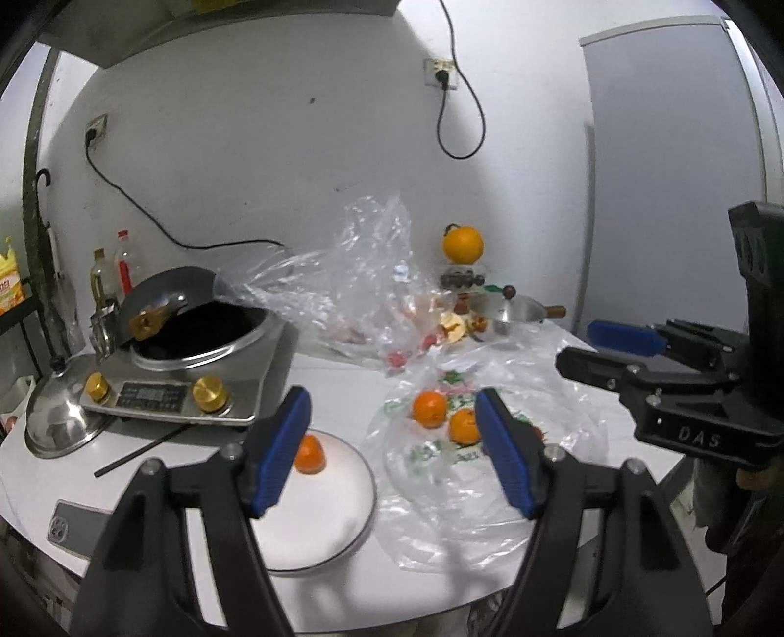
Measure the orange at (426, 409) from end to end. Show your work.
True size: about 4.3 cm
Edges: (412, 409), (447, 409)
Size in the image = 447 - 412 = 35 px
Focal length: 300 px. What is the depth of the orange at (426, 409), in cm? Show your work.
Depth = focal length * true size / size in the image = 300 * 4.3 / 35 = 36.9 cm
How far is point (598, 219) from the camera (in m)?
0.604
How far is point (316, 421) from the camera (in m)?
0.376
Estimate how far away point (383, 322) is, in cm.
48.0
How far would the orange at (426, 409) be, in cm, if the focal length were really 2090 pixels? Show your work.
Depth = focal length * true size / size in the image = 2090 * 4.3 / 35 = 256.8 cm
